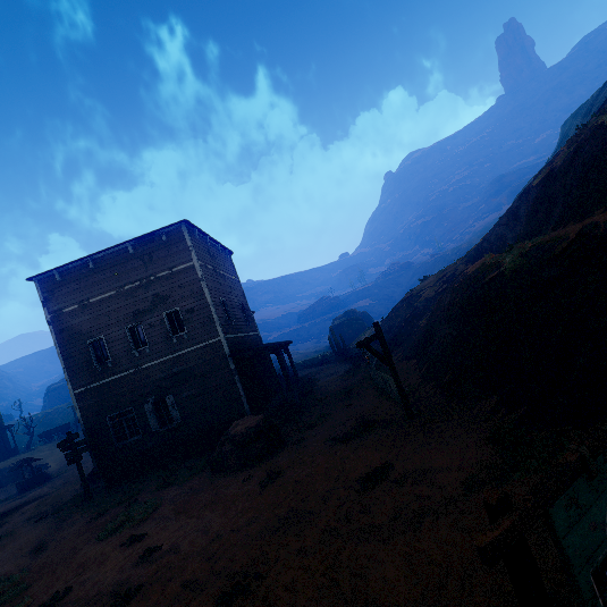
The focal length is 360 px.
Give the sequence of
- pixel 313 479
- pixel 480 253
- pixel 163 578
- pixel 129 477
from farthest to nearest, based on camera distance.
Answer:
pixel 480 253, pixel 129 477, pixel 313 479, pixel 163 578

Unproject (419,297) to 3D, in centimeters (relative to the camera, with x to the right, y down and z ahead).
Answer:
(998, -44, 3052)

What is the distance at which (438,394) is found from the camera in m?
11.4

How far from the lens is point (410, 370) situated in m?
16.9

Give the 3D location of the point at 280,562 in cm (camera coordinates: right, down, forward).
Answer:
(-38, 460, 645)

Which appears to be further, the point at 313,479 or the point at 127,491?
the point at 127,491

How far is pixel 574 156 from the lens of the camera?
13038 mm

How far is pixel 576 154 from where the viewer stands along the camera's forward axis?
12.4 metres

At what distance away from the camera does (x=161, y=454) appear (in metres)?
18.2

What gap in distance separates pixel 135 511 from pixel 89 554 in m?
1.89

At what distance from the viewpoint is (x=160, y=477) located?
15310 mm

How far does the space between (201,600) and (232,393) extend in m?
11.8

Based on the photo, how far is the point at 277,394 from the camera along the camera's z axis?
2171 cm

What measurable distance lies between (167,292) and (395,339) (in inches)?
693

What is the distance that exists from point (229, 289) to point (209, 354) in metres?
5.64

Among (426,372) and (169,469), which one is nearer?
(426,372)

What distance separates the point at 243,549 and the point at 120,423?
16.5 m

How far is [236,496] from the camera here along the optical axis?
10.5 m

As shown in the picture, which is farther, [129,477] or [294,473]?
[129,477]

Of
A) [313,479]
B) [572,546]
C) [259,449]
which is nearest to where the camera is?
[572,546]

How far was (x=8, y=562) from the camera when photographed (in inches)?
509

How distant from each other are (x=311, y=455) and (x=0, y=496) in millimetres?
34835

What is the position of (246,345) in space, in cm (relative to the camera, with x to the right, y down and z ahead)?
(-330, 253, 2179)
